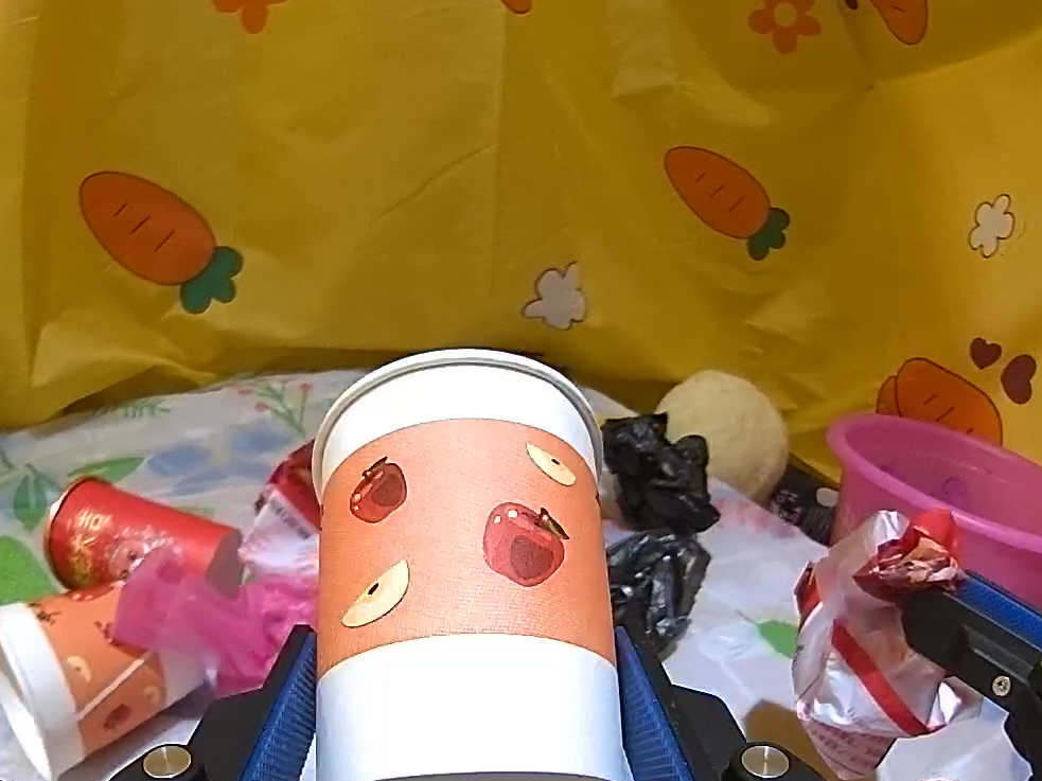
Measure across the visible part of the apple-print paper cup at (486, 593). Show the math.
Actual size ≈ 5.1 cm
Opposite edges: (318, 605), (608, 585)
Size in pixels = sqrt((608 - 318)^2 + (605 - 585)^2) = 291 px
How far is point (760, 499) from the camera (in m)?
0.58
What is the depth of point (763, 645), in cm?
30.8
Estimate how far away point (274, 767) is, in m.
0.08
